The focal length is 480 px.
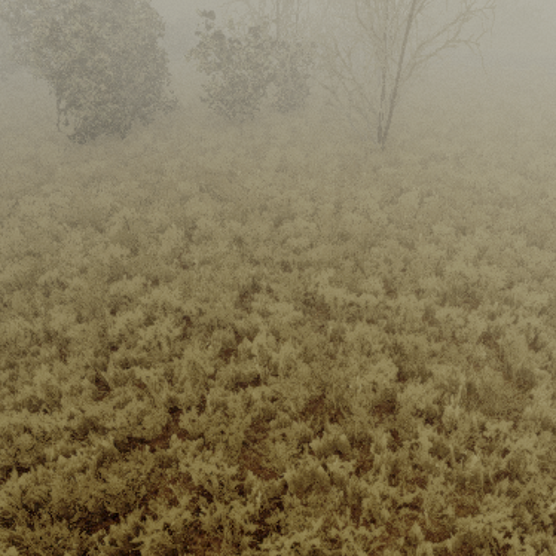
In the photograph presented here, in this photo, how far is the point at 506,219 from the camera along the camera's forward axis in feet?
34.1

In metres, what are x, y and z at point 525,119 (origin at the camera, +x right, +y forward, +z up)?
(9.40, 17.95, 5.92)

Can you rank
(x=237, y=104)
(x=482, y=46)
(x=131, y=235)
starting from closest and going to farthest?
(x=131, y=235) → (x=237, y=104) → (x=482, y=46)

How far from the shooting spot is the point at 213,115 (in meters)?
21.3

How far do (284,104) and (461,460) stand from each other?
18.9 m

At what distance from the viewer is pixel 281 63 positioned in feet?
67.7

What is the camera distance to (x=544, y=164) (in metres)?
12.8

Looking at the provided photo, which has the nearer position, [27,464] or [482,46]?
[27,464]

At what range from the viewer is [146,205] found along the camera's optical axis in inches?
530

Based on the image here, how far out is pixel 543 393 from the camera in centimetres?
588

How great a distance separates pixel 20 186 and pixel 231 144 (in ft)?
21.4

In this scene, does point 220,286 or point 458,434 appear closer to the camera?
point 458,434

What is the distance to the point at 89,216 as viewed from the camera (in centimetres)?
1213

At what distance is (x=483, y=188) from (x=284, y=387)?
885 cm

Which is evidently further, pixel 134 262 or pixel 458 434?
pixel 134 262

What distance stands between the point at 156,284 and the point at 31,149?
35.3 ft

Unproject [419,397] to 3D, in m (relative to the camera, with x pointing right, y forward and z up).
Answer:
(1.91, 6.11, -1.61)

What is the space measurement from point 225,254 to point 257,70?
1145 centimetres

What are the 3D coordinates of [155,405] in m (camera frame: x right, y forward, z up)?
(-1.64, 6.45, -1.74)

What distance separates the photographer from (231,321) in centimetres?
780

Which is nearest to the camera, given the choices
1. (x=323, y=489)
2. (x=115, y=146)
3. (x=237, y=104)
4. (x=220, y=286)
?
(x=323, y=489)

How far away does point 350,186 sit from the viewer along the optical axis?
13.3m
